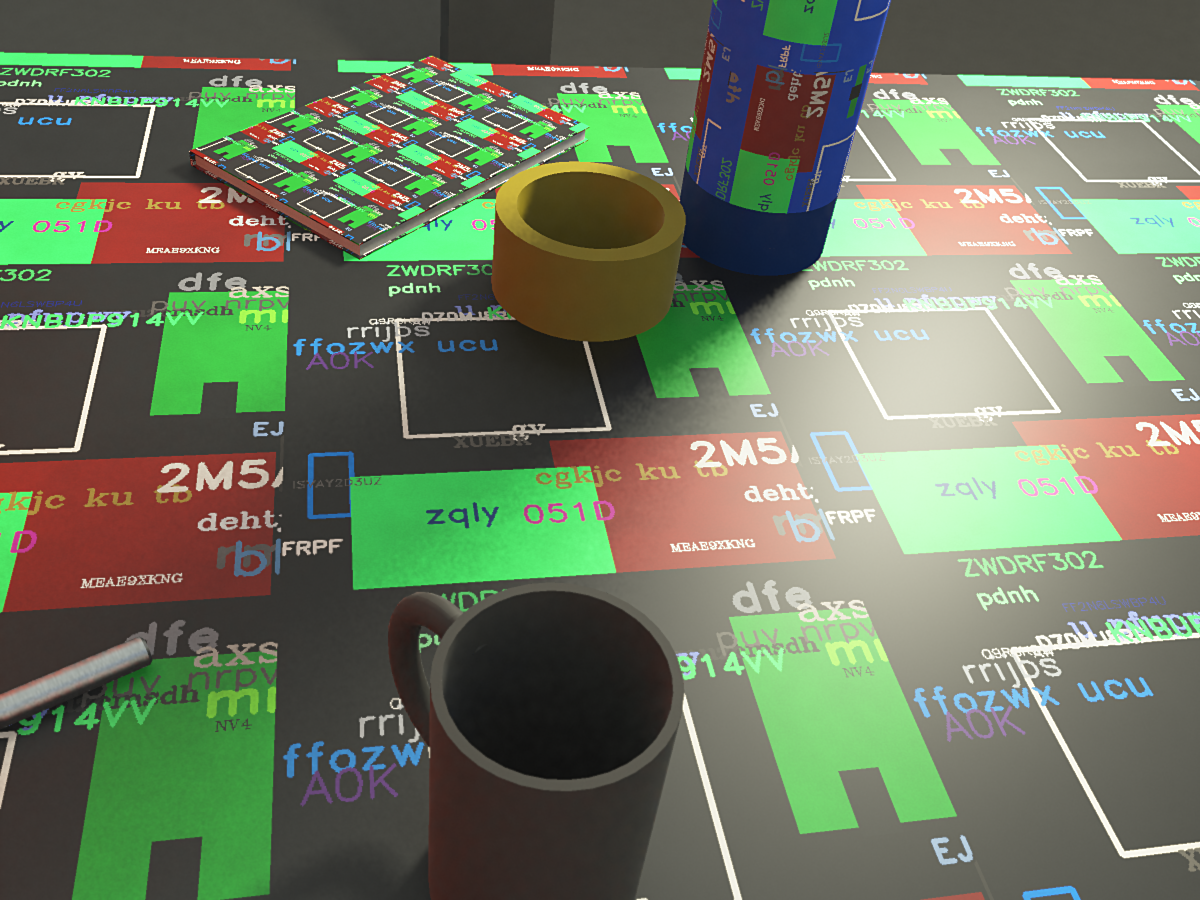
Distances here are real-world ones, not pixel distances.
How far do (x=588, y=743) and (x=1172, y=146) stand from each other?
69.5cm

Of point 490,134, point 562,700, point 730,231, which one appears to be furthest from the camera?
point 490,134

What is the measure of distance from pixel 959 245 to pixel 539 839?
51.5 centimetres

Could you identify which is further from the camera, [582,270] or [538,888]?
[582,270]

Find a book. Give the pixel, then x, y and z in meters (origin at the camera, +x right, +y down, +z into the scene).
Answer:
(389, 153), at (-0.125, -0.176, 0.692)

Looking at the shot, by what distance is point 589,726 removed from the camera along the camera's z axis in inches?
14.47

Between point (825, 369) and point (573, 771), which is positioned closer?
point (573, 771)

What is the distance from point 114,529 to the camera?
1.524 feet

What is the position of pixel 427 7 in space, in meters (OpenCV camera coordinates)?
(-0.367, -0.941, 2.478)

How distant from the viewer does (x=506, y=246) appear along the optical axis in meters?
0.579

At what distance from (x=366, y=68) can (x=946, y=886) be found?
639 millimetres

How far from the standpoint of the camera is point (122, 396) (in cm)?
52.4

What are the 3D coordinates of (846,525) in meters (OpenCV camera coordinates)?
(0.108, 0.033, 0.509)

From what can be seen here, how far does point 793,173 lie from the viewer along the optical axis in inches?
24.06

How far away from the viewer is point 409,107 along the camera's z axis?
0.739 m

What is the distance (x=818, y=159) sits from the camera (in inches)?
24.02

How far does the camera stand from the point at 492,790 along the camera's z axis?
28.9cm

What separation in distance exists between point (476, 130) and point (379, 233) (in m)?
0.135
